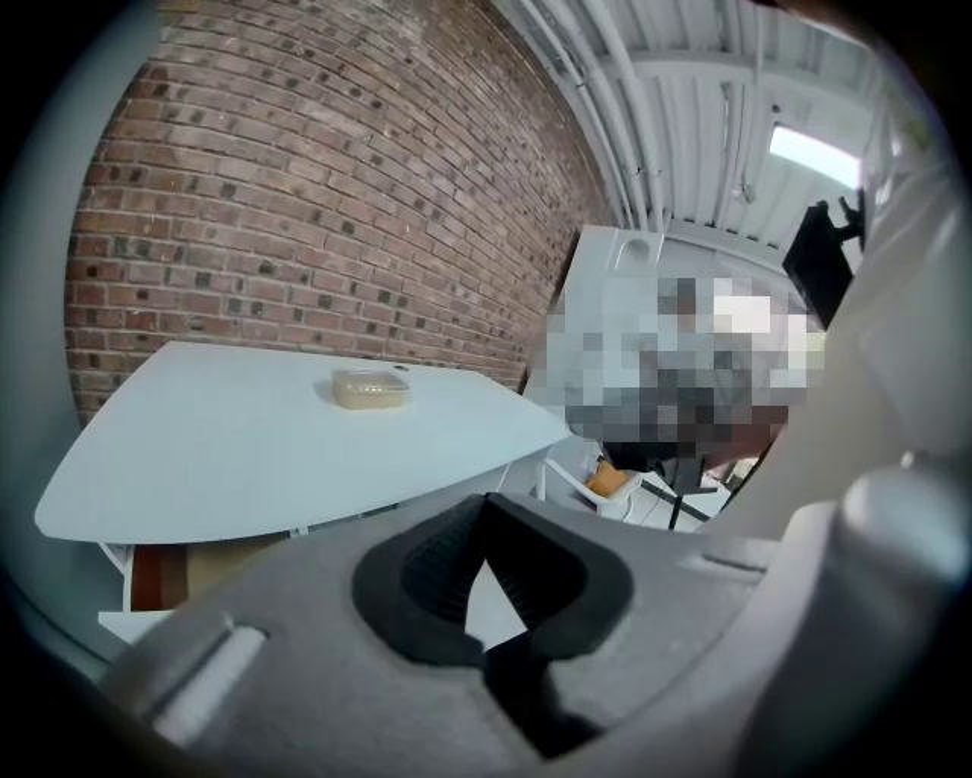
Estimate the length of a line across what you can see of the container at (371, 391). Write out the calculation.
Physical size: about 16.6 cm
Edges: (331, 389), (409, 389)
Apparent size = 409 - 331 = 78 px
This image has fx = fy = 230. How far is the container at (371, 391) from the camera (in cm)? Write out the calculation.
Depth = focal length * physical size / apparent size = 230 * 16.6 / 78 = 48.9 cm
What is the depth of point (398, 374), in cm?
73.5
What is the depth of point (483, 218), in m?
0.865
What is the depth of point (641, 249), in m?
1.142
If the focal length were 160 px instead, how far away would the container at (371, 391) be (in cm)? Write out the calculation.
Depth = focal length * physical size / apparent size = 160 * 16.6 / 78 = 34.1 cm
